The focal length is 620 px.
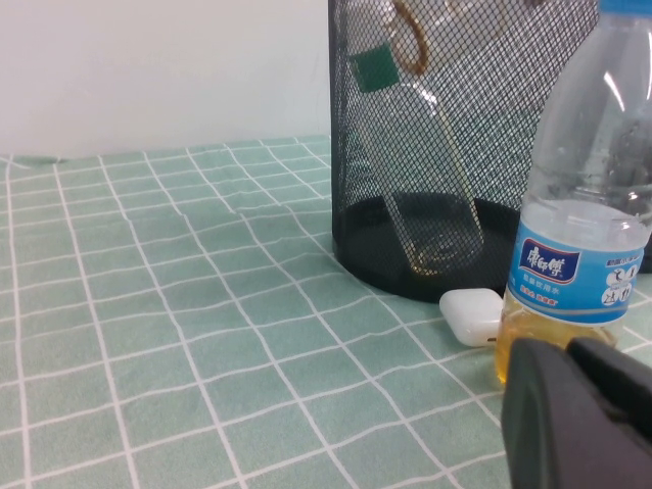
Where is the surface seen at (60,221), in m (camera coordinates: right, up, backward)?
(-0.242, 0.021, -0.566)

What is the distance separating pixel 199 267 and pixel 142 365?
124 mm

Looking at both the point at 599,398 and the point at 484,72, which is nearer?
the point at 599,398

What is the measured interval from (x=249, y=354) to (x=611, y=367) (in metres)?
0.31

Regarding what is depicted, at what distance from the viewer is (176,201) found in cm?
60.8

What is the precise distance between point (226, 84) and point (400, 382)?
48.6cm

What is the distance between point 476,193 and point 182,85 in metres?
0.41

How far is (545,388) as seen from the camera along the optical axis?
0.09 m

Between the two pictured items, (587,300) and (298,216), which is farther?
(298,216)

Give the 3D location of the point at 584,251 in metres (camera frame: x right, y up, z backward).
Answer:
(0.127, -0.004, -0.307)

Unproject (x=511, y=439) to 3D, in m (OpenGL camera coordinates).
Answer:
(0.034, -0.036, -0.114)

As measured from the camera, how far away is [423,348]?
1.307 ft

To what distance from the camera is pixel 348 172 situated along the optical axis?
1.578 feet

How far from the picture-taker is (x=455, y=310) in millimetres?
412

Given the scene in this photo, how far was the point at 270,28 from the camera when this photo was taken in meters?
0.73

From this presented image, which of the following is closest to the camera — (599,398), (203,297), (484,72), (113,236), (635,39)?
(599,398)

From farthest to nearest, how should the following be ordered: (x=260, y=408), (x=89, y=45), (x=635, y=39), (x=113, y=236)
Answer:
(x=89, y=45)
(x=113, y=236)
(x=260, y=408)
(x=635, y=39)

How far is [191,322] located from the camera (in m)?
0.42

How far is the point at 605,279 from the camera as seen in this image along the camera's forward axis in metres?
0.31

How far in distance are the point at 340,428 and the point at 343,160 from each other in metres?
0.22

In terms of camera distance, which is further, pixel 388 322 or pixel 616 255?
pixel 388 322

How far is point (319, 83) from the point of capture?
0.78 meters

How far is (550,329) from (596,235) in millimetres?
57
